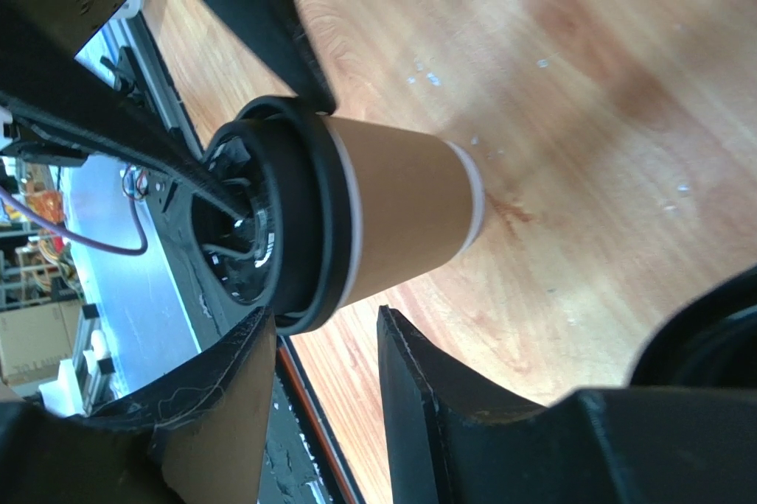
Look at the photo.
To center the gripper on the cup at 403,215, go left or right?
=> right
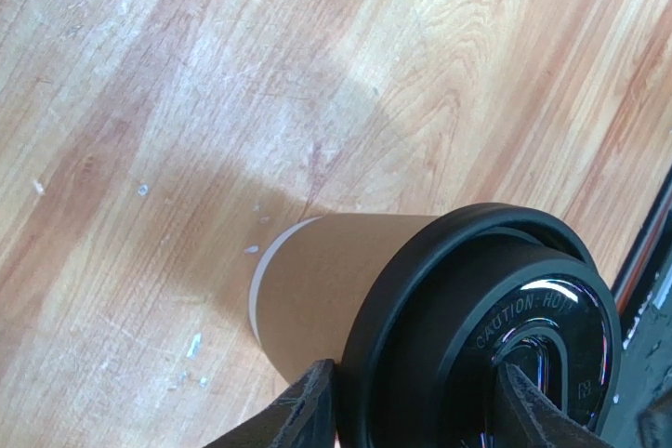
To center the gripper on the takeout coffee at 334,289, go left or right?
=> left
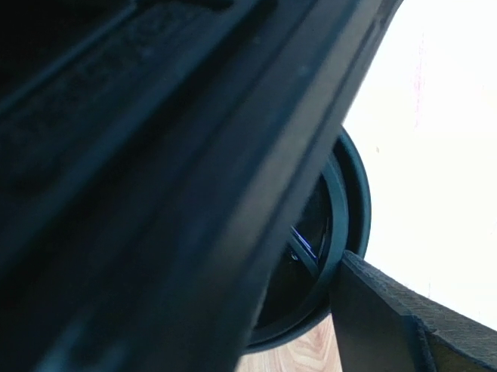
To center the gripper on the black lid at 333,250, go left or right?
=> right
